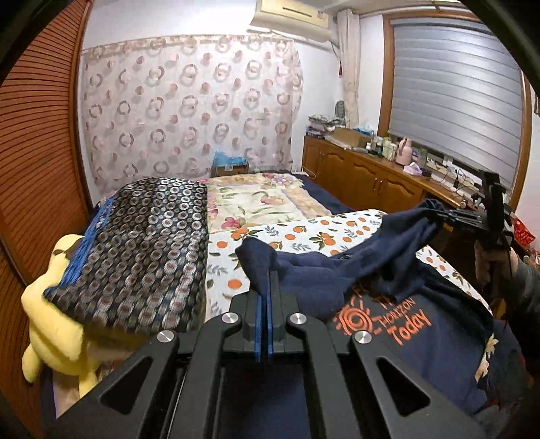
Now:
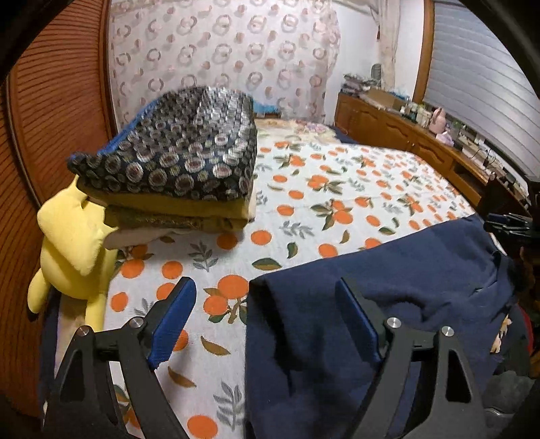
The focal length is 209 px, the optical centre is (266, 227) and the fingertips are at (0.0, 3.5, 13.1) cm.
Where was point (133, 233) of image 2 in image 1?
[111, 351]
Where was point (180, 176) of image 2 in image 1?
[137, 327]
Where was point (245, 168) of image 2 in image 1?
[192, 308]
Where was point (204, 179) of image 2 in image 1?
[157, 330]
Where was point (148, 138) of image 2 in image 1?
[107, 259]
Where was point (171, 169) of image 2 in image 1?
[129, 319]
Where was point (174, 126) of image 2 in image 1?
[129, 242]
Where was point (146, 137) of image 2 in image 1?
[105, 257]
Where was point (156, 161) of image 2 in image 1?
[115, 310]
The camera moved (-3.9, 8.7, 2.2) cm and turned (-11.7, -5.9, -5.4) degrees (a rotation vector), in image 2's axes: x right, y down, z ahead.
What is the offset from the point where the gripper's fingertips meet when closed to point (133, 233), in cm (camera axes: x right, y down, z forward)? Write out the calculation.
In image 1: (111, 351)
Lens distortion: too large to triangulate
Depth by eye ~ 18.3 cm
Right of the camera ~ -13.6 cm
Down from the camera ~ 0.6 cm
From the fingertips = (right, down, depth) - fingertips = (-13.6, 0.6, 18.3) - (0.0, 3.5, 13.1) = (-13.6, -2.9, 5.2) cm
If I closed now, would that point be between the fingertips? no
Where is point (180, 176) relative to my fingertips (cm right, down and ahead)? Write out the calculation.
In image 1: (137, 327)
Lens distortion: too large to triangulate
Depth by eye ~ 15.5 cm
Right of the camera ~ -6.9 cm
Down from the camera ~ -4.2 cm
From the fingertips = (right, down, depth) - fingertips = (-6.9, -4.2, 15.5) - (0.0, 3.5, 13.1) = (-6.9, -7.7, 2.4) cm
If I closed now, would that point be between the fingertips? no
